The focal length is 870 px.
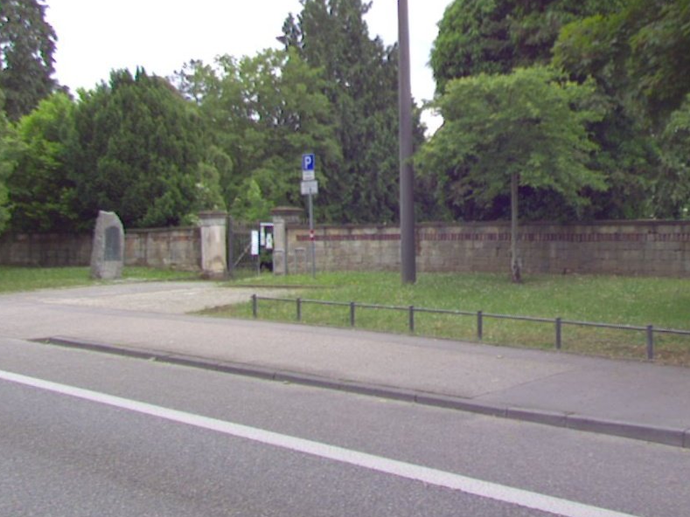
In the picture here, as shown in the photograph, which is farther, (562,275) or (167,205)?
(167,205)

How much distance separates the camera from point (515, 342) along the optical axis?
10230 millimetres

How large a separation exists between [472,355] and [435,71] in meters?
14.6

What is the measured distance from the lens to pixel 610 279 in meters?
16.6

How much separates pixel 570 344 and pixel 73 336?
6.85 metres

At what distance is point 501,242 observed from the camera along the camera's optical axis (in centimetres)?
2108

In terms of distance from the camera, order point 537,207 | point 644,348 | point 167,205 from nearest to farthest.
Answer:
point 644,348 → point 537,207 → point 167,205

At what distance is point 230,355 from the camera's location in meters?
9.87

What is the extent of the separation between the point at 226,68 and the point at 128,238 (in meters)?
28.7

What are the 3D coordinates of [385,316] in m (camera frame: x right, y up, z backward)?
(0.62, -0.85, -13.16)

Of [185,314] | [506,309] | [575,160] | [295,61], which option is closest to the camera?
[506,309]

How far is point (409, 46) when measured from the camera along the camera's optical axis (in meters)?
18.8

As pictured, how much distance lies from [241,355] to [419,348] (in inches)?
79.5

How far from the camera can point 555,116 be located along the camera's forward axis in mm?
17942

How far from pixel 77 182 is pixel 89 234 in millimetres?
2347

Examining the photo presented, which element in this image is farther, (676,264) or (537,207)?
(537,207)

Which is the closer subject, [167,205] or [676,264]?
[676,264]

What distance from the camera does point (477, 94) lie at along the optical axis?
18582mm

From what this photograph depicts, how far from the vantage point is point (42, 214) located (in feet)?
107

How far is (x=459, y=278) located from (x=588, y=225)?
3.74 m

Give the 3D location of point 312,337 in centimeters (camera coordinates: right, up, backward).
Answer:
(-39, -96, -1108)

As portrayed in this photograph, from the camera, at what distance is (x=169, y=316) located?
14251 millimetres

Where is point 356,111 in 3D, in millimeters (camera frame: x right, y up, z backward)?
(843, 10014, -60858)
